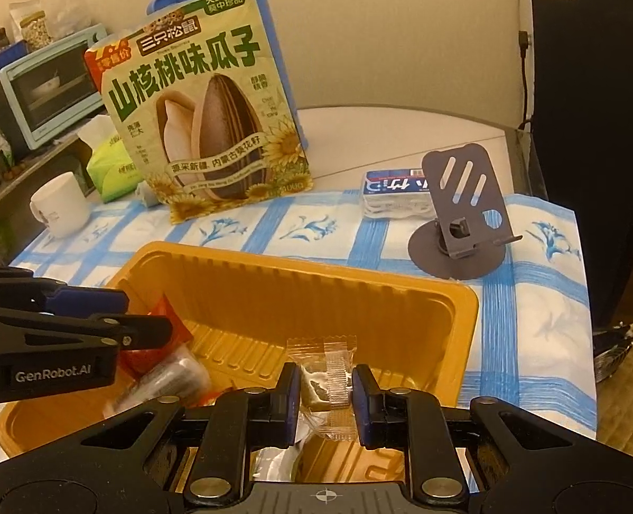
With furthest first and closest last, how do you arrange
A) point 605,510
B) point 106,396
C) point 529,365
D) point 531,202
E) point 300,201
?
point 300,201, point 531,202, point 106,396, point 529,365, point 605,510

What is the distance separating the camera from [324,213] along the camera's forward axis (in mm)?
421

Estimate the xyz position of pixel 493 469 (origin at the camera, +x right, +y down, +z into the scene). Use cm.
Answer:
(3.5, 4.2, 6.5)

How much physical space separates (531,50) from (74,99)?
1.30m

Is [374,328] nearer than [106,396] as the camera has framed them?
Yes

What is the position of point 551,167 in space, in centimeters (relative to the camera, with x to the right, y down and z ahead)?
(45.1, -18.0, 65.4)

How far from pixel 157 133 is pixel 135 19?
1.04 m

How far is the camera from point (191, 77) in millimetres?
370

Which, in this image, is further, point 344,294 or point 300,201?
point 300,201

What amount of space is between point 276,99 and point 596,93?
0.56 metres

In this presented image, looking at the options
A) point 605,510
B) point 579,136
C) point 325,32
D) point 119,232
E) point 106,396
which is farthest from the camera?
point 325,32

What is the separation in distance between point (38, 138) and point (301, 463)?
4.066ft

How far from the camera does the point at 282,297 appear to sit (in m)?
0.27

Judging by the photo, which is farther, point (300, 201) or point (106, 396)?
point (300, 201)

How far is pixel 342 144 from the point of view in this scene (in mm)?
559

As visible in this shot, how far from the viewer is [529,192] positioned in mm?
384

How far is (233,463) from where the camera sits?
6.2 centimetres

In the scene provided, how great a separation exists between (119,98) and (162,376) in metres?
0.30

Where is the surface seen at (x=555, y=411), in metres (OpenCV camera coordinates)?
(0.149, 0.094, 0.199)

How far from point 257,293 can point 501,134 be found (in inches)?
17.08

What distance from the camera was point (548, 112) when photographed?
59.2 cm

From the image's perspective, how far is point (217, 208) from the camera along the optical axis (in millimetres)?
474

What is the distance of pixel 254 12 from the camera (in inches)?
13.18
